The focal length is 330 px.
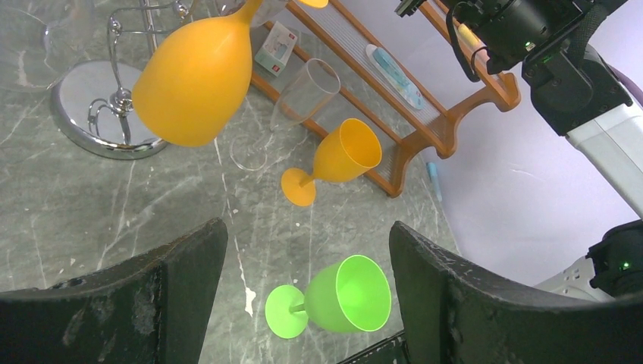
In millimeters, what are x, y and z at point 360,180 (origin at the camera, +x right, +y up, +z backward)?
(86, 9, -709)

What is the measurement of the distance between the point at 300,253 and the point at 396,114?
533 mm

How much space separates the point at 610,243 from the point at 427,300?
450 millimetres

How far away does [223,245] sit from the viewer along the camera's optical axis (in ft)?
0.47

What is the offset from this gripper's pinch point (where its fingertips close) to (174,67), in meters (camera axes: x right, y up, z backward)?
(-0.102, 0.104, -0.090)

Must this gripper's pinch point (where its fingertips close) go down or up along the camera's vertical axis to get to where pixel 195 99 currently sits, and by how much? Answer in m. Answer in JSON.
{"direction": "up", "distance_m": 0.082}

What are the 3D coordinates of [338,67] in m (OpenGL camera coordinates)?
(0.045, 0.290, -0.816)

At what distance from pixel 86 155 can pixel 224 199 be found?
18.1cm

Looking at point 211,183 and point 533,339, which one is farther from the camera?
point 211,183

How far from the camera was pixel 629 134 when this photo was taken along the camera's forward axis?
0.954 feet

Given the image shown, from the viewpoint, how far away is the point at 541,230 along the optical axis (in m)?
0.74

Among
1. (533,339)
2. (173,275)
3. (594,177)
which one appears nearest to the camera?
(533,339)

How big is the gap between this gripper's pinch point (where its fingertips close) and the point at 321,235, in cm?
43.7

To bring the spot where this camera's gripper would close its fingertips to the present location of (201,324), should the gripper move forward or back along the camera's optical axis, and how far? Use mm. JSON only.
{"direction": "back", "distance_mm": 32}

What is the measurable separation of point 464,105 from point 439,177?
0.28 m

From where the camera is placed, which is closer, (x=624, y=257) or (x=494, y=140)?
(x=624, y=257)

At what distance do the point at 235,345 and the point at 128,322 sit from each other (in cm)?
39.3

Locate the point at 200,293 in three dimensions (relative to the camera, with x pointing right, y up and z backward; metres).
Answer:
(-0.043, -0.039, -0.116)

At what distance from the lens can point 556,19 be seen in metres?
0.28

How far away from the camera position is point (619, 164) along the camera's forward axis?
0.31 meters

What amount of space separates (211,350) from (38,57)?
1.408 ft

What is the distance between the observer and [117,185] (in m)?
0.41

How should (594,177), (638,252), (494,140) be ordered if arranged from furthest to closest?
(494,140) > (594,177) > (638,252)

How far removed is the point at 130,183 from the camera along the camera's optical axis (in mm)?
418

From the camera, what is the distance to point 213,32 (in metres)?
0.23

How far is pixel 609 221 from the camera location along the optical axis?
25.66 inches
